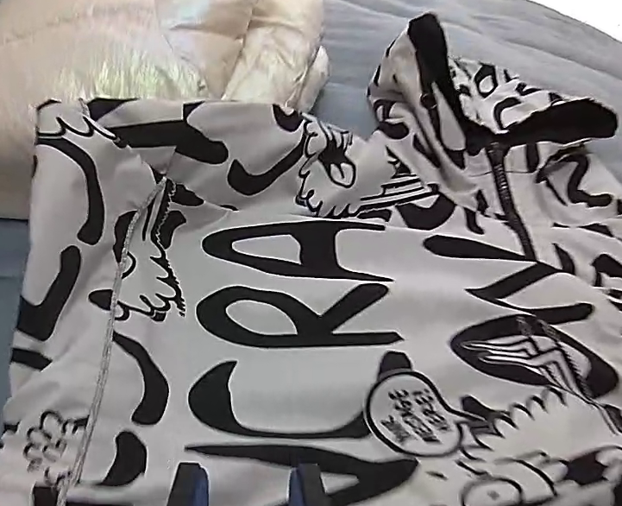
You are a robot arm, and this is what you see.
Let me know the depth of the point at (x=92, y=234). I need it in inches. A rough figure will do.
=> It's about 11 in away.
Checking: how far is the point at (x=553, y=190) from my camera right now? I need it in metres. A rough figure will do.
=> It's about 0.49 m away.
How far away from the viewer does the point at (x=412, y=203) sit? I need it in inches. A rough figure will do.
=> 16 in from the camera.
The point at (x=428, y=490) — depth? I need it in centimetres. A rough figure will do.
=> 22 cm, roughly.
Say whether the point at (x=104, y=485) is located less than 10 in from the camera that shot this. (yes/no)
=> yes
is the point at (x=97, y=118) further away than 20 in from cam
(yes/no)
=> no
